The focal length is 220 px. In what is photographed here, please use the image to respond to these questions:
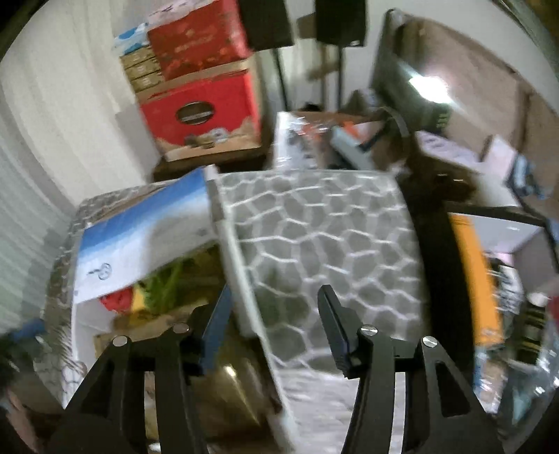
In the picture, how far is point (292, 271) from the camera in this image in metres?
0.204

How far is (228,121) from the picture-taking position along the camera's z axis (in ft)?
1.768

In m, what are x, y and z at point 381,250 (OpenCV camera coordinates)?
(0.112, 0.019, 0.204)

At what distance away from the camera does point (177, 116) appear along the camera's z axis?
505 mm

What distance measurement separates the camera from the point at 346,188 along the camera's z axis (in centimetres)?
25.4

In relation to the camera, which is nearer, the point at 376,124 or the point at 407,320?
the point at 407,320

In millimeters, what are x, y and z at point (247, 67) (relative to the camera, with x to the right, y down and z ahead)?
(-74, -466, 477)

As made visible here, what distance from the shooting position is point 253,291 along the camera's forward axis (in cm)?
19.7

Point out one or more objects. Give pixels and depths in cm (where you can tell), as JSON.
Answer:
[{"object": "blue-and-white packet", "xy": [140, 238], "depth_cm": 17.0}, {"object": "orange box", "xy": [472, 272]}]

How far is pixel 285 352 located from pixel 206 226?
4.90 inches

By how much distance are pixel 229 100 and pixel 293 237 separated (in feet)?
1.506

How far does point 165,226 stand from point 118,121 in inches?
22.73

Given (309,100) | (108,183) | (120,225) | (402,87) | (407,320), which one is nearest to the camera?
(407,320)

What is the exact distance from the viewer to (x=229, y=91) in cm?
46.1

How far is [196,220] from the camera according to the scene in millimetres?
172

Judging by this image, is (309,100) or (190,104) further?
(309,100)

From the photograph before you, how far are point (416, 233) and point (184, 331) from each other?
0.805 feet

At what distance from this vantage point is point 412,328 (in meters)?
0.155
